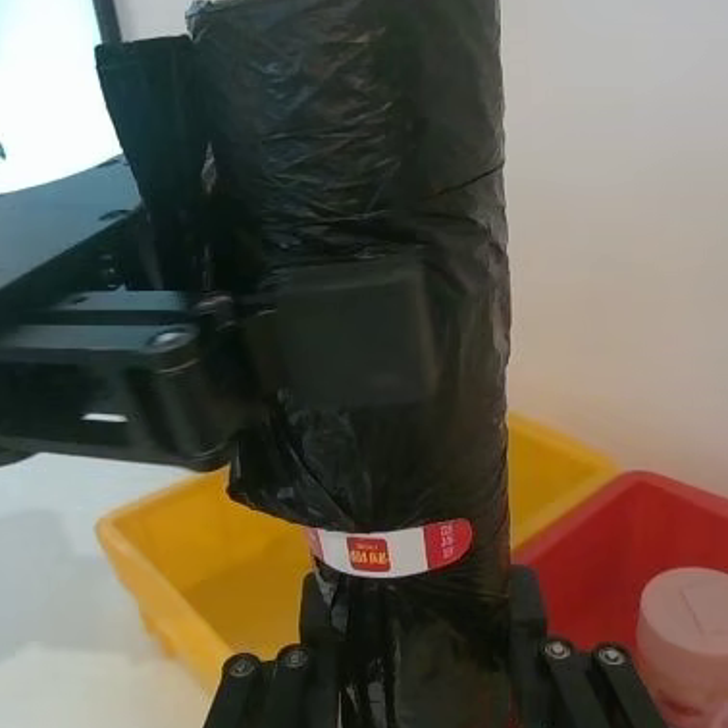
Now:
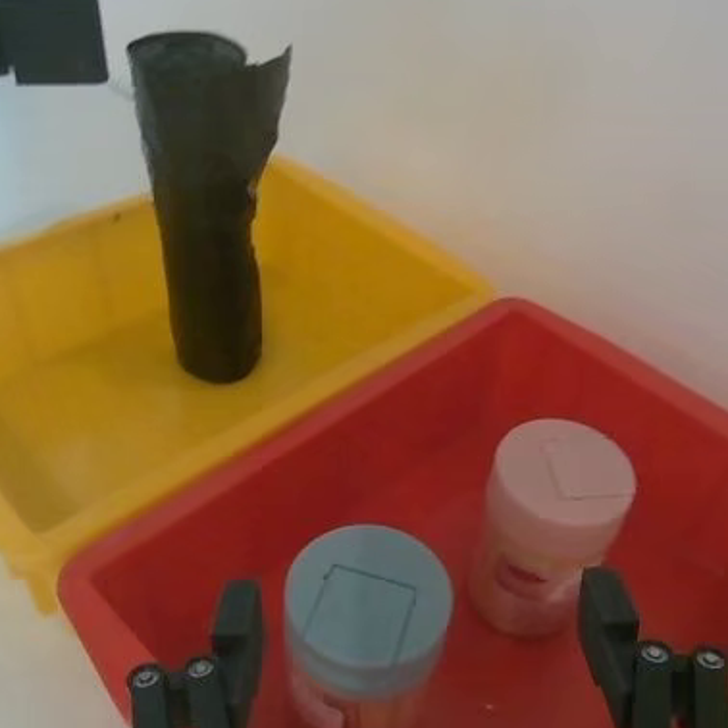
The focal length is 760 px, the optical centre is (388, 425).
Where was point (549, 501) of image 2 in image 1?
[693, 636]
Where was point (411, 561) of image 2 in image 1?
hidden
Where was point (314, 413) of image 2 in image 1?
hidden
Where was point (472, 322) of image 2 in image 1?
[602, 492]
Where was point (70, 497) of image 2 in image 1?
hidden
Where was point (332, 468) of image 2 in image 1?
hidden
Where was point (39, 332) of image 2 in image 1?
[239, 532]
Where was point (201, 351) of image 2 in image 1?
hidden
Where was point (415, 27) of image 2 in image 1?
[521, 261]
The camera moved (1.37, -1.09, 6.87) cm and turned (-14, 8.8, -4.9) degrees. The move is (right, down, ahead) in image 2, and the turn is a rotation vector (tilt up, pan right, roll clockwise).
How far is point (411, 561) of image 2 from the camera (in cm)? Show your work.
In image 1: hidden, so can't triangulate
Estimated depth ~ 23.1 cm
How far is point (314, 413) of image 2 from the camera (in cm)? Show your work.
In image 1: hidden, so can't triangulate
Estimated depth ~ 30.5 cm
